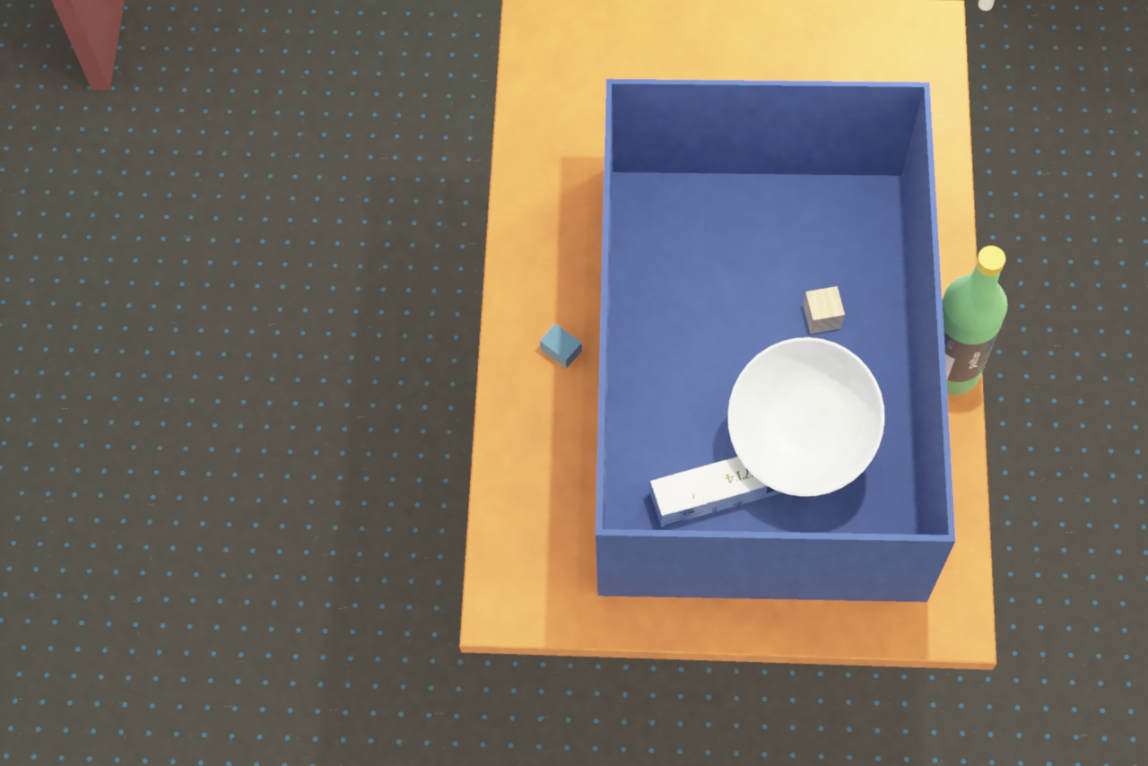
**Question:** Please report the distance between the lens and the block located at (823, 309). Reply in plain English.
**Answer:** Depth: 8.2 feet.

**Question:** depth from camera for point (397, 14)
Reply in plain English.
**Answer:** I'd say 12.5 feet.

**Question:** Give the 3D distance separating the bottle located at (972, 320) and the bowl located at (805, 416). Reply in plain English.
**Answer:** Around 0.8 feet, point to point.

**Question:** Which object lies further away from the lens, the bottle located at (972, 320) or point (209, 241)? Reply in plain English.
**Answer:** Point (209, 241) is the farther one.

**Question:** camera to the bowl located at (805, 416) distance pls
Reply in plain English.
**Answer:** About 7.9 feet.

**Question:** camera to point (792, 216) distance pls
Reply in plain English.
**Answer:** Somewhere near 8.5 feet.

